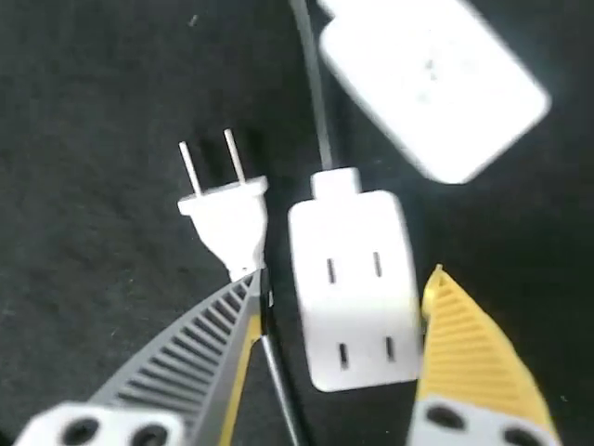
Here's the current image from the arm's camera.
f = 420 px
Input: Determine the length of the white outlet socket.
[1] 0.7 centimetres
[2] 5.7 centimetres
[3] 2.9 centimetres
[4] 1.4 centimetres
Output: 2
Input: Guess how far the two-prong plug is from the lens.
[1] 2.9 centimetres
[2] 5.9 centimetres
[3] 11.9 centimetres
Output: 3
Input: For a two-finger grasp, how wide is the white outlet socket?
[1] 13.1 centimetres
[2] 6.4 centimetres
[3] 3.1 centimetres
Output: 3
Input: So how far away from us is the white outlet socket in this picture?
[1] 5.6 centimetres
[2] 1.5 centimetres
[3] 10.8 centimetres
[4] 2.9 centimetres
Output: 3
